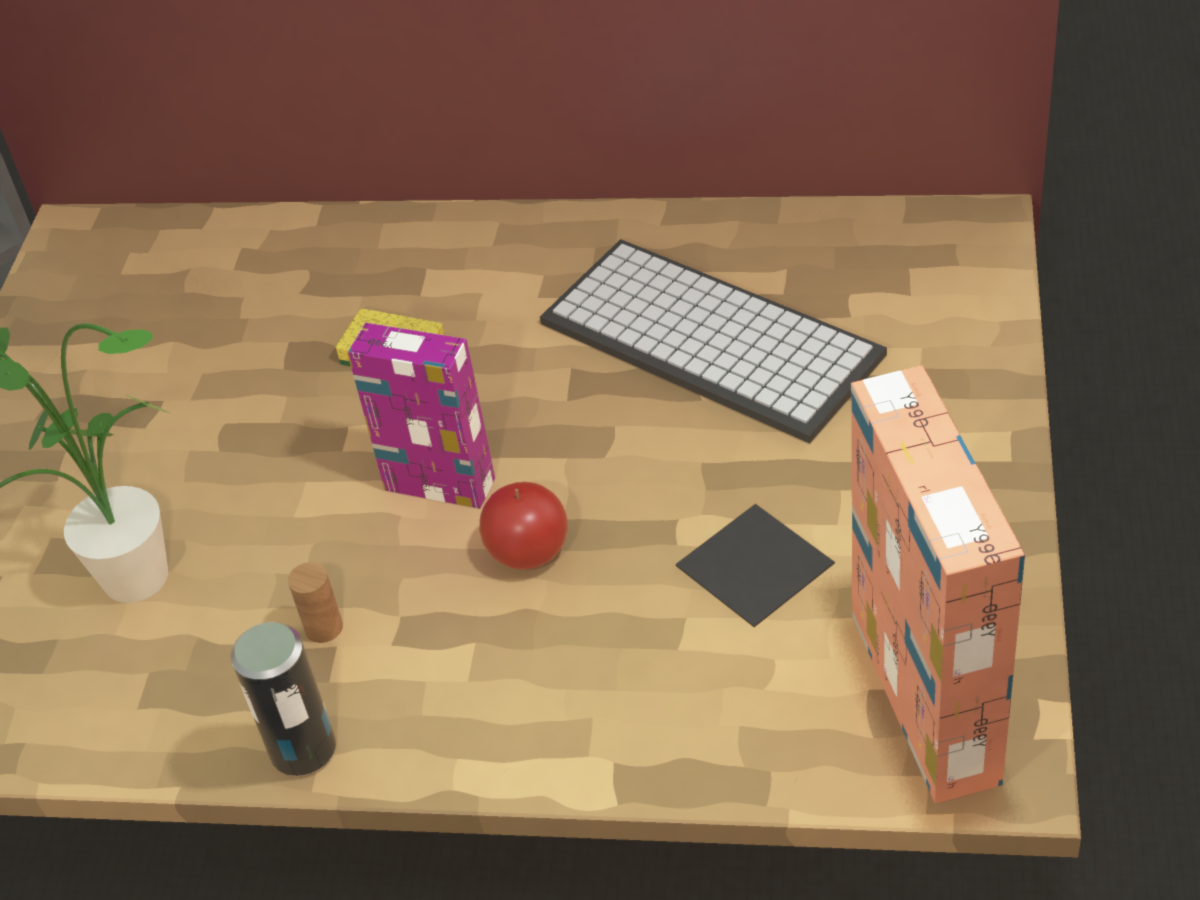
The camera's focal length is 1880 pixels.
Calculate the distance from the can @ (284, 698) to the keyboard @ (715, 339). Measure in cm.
~56 cm
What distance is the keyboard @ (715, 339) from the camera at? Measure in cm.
~173 cm
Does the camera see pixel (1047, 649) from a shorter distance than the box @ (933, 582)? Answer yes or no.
No
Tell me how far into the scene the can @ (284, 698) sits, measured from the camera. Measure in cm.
~139 cm
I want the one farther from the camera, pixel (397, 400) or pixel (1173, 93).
Pixel (1173, 93)
